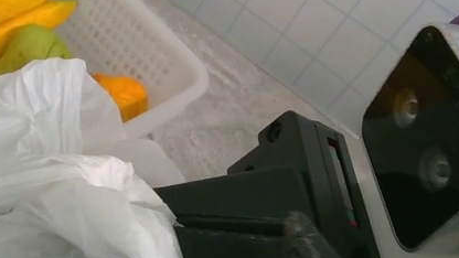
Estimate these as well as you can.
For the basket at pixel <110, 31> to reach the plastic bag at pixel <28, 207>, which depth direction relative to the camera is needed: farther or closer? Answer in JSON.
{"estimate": "closer"}
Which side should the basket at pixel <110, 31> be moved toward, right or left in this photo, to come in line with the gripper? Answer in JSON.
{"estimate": "right"}
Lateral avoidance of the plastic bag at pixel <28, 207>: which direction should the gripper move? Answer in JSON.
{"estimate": "right"}
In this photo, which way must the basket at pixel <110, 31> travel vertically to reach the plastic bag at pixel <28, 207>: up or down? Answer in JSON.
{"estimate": "down"}
